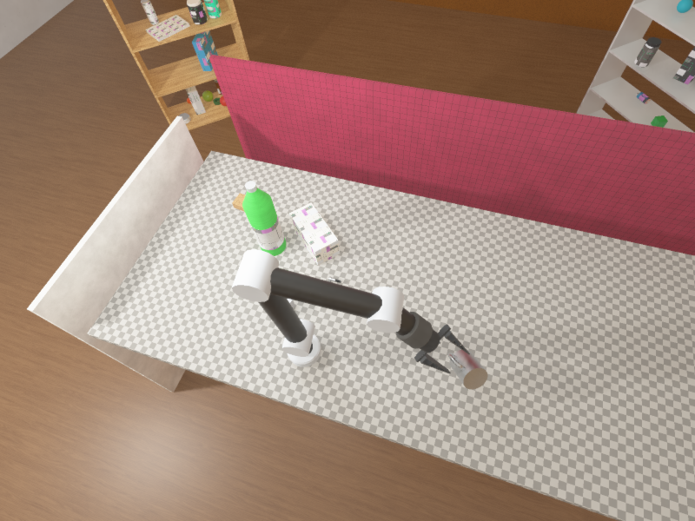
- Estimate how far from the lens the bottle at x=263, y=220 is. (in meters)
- 1.23 m
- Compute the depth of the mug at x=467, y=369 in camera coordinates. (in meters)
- 1.03 m
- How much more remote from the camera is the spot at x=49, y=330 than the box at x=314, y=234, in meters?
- 0.89 m
